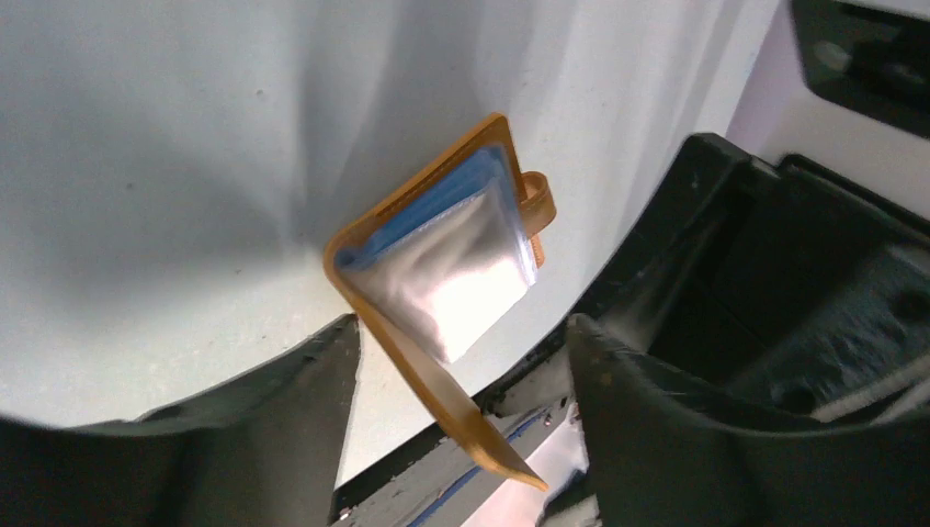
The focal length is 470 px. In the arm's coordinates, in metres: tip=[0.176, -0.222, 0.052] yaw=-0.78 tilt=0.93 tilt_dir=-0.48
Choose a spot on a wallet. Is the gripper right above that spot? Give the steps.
Wallet: at (440, 219)
Spot straight below the gripper: (399, 289)
Offset right in the image ≈ 0.018 m
Offset up in the image ≈ 0.022 m
Image right, in the arm's axes = (cos(yaw), sin(yaw)) = (cos(-0.78), sin(-0.78)) = (0.711, -0.703)
Image up, in the arm's axes = (-sin(yaw), cos(yaw)) = (0.703, 0.711)
Move = offset right × image right + offset up × image up = 0.018 × (0.711, -0.703) + 0.022 × (0.703, 0.711) = (0.028, 0.003) m
Goal = tip + move = (0.176, -0.222) + (0.028, 0.003) = (0.204, -0.219) m
Length of the move = √(0.028² + 0.003²) = 0.028 m
Lined up (within 0.02 m)? 0.028 ≥ 0.02, so no
